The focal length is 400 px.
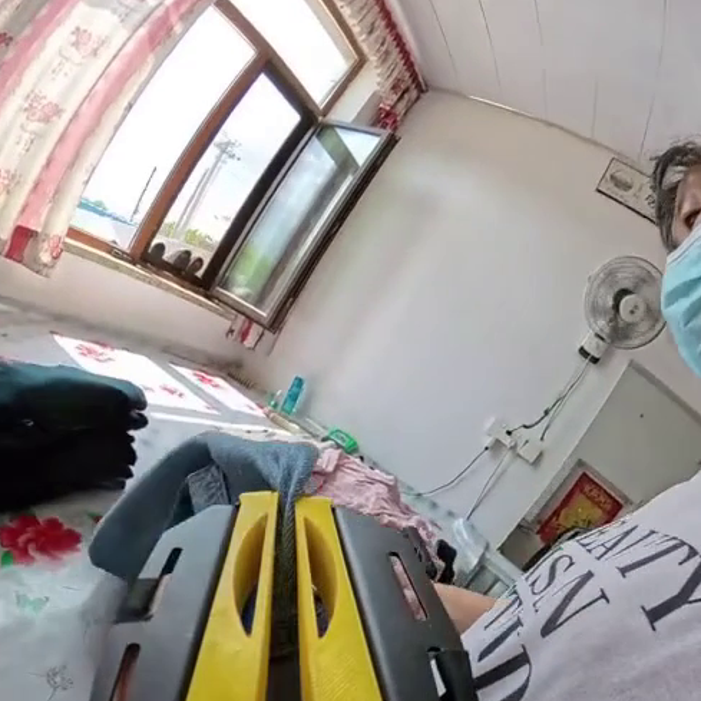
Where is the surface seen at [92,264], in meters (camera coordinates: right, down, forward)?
(-1.437, -0.598, 2.081)

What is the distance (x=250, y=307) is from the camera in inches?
117.56

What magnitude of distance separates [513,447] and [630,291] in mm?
1194

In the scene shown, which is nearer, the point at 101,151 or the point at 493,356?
the point at 101,151

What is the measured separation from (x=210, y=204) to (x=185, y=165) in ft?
1.250

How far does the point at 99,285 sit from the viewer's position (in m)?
2.175

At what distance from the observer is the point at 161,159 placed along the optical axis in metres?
2.408

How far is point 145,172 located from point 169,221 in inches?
16.38

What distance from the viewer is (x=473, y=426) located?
2.595 metres

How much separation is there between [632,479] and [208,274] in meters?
3.351

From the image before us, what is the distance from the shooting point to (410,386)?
2.789 m

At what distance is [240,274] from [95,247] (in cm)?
123.4

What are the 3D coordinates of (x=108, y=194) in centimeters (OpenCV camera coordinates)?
(-141.3, -107.6, 221.9)

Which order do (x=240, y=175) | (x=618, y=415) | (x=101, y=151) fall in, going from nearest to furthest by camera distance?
1. (x=101, y=151)
2. (x=618, y=415)
3. (x=240, y=175)

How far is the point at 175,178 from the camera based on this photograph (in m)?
2.531

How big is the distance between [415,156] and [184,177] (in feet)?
5.326

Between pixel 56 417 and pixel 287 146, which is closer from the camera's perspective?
pixel 56 417

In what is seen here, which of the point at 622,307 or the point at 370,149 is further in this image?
the point at 370,149

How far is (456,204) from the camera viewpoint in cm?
283.1

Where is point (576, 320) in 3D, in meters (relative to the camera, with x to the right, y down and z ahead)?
(1.425, -0.275, 2.435)

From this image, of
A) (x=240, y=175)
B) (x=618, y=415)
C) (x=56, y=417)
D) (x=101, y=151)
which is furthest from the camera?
(x=240, y=175)

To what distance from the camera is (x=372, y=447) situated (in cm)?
284.0

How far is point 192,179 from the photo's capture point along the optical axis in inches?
105.18
